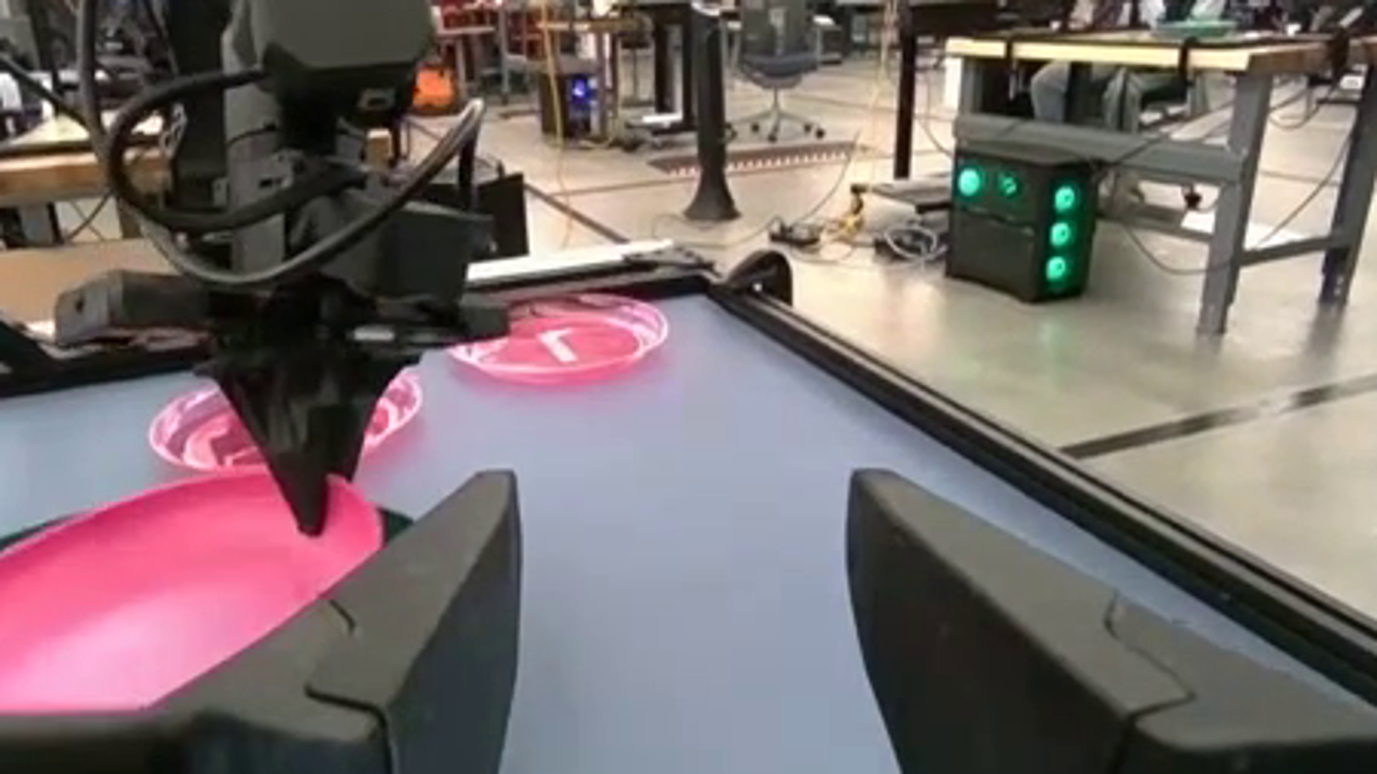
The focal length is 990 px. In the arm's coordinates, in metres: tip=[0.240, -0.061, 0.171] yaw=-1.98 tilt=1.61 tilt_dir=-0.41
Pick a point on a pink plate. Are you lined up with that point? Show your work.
Pink plate: pixel (96, 595)
Spot straight below the gripper: below the picture
Gap right in the picture ≈ -0.215 m
Gap up in the picture ≈ 0.247 m
Picture right, in the arm's axes = (cos(yaw), sin(yaw)) = (cos(-1.98), sin(-1.98)) = (-0.398, -0.917)
Picture up, in the arm's axes = (-sin(yaw), cos(yaw)) = (0.917, -0.398)
Move = gap right · picture right + gap up · picture up = -0.215 · (-0.398, -0.917) + 0.247 · (0.917, -0.398) = (0.312, 0.099) m
Goal = tip + move = (0.240, -0.061) + (0.312, 0.099) = (0.552, 0.038) m
Length of the move = √(0.312² + 0.099²) = 0.327 m
Lined up (within 0.02 m)? 0.327 ≥ 0.02, so no
